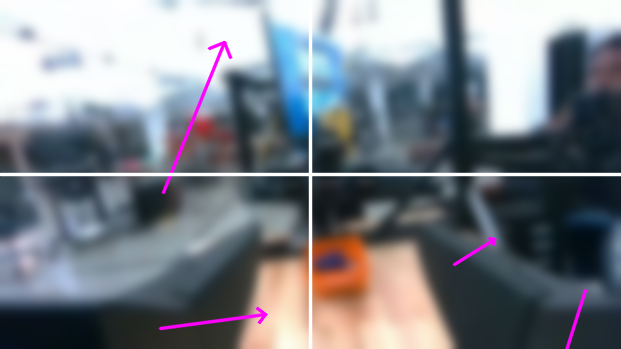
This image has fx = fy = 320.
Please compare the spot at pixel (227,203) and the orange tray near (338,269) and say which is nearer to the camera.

the orange tray near (338,269)

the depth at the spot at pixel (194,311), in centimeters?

approximately 6 centimeters

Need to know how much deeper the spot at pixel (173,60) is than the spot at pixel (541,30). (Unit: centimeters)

approximately 125 centimeters

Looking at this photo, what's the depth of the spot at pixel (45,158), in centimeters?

approximately 385 centimeters

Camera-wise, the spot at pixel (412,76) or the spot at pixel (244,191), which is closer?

the spot at pixel (244,191)

